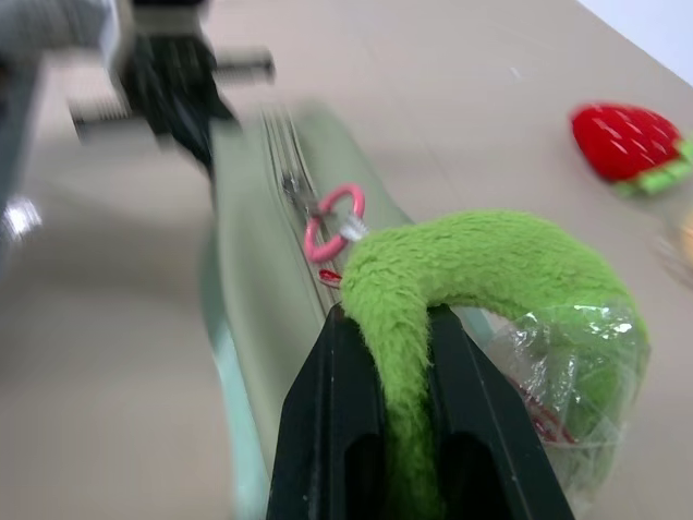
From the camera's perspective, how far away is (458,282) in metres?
0.086

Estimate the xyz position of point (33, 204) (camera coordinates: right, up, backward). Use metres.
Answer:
(-0.272, 0.048, -0.364)

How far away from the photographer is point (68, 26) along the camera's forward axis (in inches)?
10.12

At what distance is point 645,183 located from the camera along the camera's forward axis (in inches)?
15.98

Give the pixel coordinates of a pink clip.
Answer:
[331, 220]

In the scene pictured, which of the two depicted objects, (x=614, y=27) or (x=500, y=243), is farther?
(x=614, y=27)

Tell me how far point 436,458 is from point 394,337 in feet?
0.062

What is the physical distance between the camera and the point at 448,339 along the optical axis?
0.242 ft

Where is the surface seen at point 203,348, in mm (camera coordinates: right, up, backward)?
(-97, -60, -289)

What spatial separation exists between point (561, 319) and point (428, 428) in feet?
0.140

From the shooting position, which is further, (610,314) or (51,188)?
(51,188)

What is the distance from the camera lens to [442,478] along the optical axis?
63 millimetres

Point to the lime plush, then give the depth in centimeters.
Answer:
(479, 270), 8.8 centimeters

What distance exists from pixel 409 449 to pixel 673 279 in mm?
391

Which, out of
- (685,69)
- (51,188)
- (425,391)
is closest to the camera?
(425,391)

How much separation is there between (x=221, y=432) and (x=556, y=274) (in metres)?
0.229

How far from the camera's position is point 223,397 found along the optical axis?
271 mm

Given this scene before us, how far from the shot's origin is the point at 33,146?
0.409m

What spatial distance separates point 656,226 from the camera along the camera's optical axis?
1.275 ft
